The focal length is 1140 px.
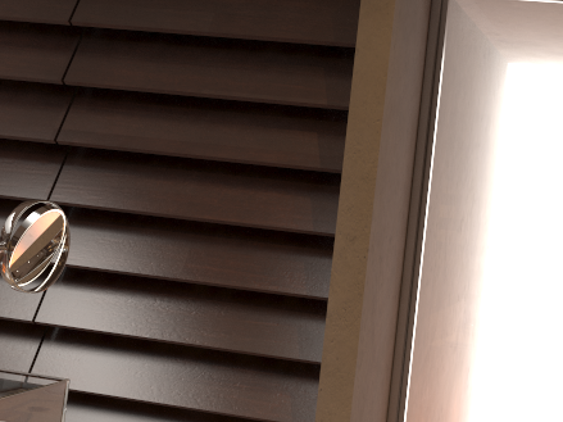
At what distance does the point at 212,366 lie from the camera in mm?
3561

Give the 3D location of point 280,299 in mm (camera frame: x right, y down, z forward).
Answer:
(-2, 269, 3519)

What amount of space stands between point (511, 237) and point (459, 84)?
1.71 feet

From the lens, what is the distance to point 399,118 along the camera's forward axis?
11.0ft

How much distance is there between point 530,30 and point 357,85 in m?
0.72

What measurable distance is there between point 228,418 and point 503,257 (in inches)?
38.9

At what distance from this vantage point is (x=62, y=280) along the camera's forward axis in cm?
373

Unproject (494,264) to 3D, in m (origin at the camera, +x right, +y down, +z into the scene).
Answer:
(0.68, 0.17, 3.58)

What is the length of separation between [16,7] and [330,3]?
1035 mm

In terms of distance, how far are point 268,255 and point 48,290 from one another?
74 centimetres

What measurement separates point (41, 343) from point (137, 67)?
933mm

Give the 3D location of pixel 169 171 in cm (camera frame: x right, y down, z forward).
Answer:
(-35, -13, 362)

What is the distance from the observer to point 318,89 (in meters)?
3.42

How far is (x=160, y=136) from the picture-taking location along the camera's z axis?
3.58 metres

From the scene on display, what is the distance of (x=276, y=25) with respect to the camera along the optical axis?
346cm

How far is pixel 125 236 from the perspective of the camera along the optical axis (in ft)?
12.0

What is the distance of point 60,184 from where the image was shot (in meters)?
3.69

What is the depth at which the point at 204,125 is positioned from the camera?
11.7ft
